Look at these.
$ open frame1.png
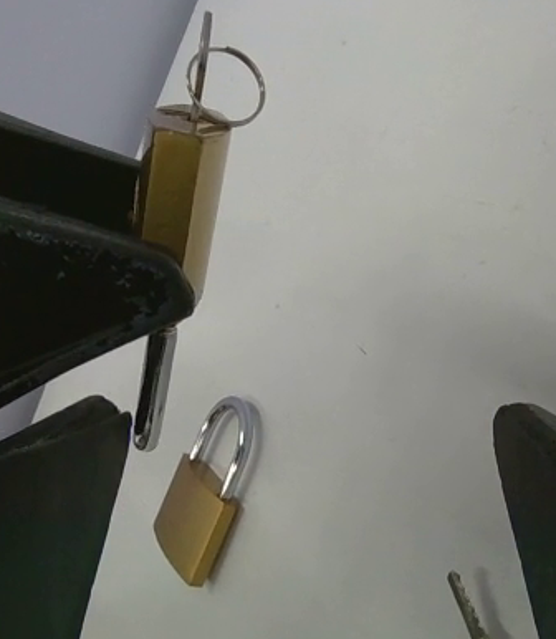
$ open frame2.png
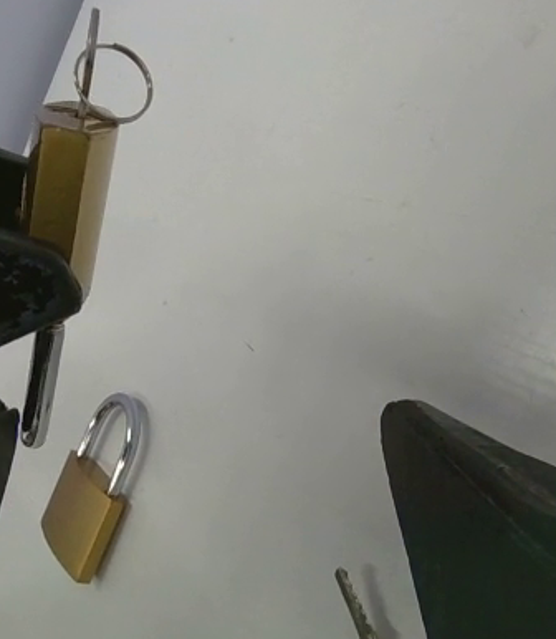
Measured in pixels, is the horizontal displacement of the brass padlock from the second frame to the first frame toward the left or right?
right
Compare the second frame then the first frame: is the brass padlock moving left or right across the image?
right
